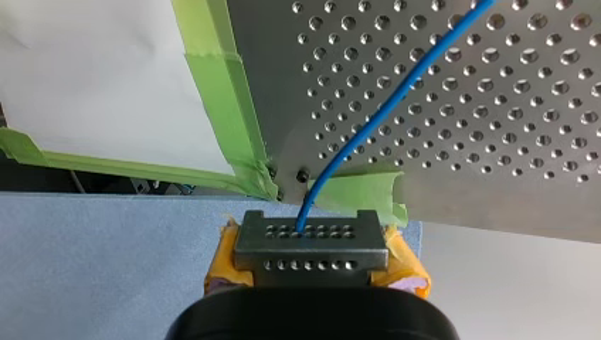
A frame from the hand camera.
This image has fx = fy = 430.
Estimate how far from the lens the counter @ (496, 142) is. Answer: 11.3 inches
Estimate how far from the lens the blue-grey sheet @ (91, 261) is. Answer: 19.5 inches
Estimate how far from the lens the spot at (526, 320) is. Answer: 28.6 inches
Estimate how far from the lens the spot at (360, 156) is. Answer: 13.1 inches
